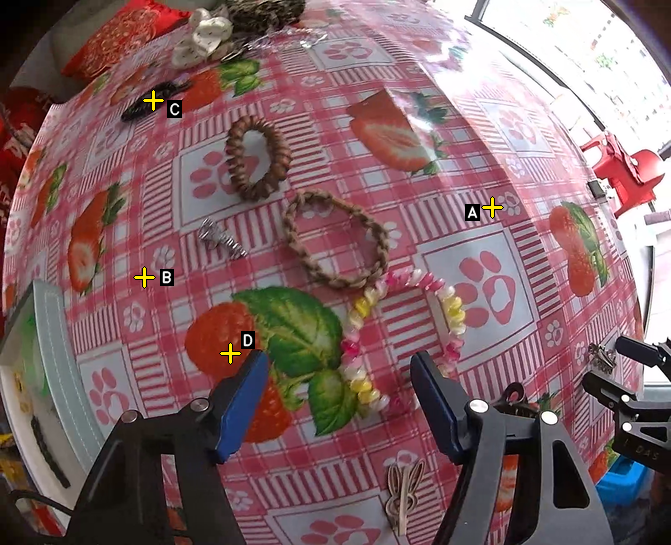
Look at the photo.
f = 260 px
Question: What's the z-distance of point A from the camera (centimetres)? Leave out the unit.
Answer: 14

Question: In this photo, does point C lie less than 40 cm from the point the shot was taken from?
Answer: yes

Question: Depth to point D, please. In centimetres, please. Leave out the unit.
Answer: 12

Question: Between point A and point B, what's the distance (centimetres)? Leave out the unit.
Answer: 23

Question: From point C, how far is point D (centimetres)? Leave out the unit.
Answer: 25

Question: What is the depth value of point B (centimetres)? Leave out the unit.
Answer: 13

